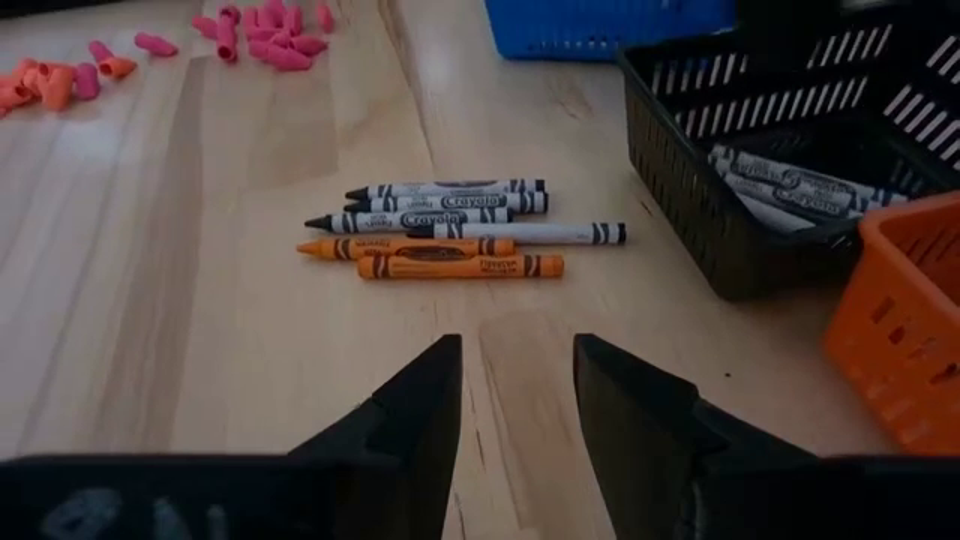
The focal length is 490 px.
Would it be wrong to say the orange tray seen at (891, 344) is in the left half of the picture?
Yes
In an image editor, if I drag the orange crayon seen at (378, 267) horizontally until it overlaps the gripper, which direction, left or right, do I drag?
Right
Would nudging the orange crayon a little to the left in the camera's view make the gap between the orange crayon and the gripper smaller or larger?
Larger
